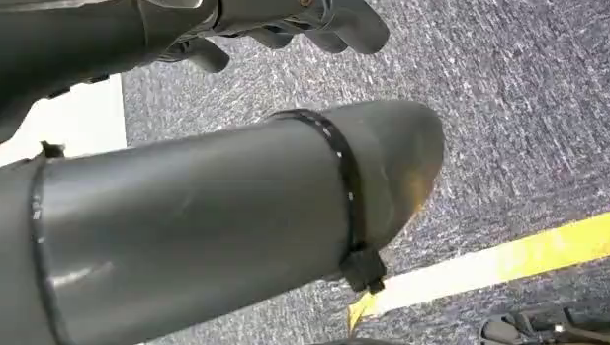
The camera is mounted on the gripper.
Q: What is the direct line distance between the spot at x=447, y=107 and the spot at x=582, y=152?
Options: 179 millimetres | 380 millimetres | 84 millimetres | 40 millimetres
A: 179 millimetres
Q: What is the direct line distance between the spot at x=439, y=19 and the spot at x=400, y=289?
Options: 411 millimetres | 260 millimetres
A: 411 millimetres
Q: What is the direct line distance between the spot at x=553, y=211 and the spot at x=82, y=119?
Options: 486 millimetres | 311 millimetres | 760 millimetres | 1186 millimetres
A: 1186 millimetres
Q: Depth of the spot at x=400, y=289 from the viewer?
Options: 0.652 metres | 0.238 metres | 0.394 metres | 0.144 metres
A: 0.652 metres
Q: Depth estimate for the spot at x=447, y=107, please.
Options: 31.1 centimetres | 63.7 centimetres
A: 63.7 centimetres
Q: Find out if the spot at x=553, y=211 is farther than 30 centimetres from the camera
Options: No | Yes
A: Yes
